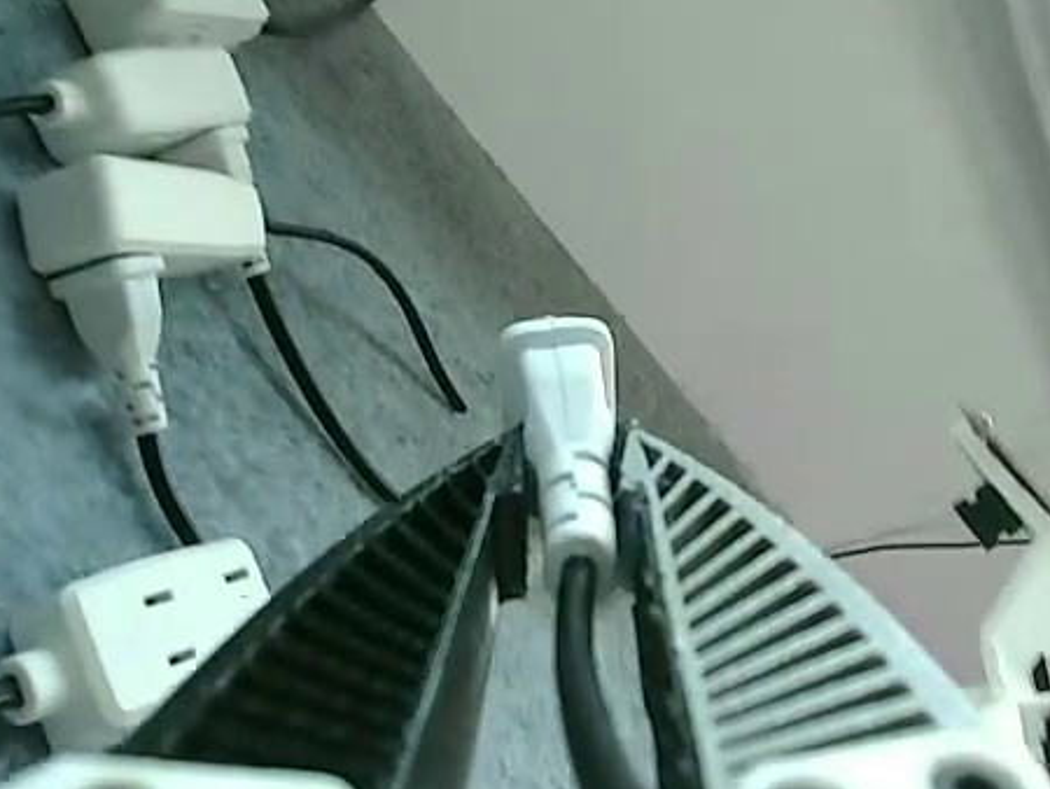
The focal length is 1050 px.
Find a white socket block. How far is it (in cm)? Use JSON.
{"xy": [106, 208], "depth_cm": 22.5}
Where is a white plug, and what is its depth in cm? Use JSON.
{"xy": [127, 631], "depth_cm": 19.5}
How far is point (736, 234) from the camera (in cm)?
55.6
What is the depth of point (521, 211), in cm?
51.6
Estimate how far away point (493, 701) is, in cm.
32.3
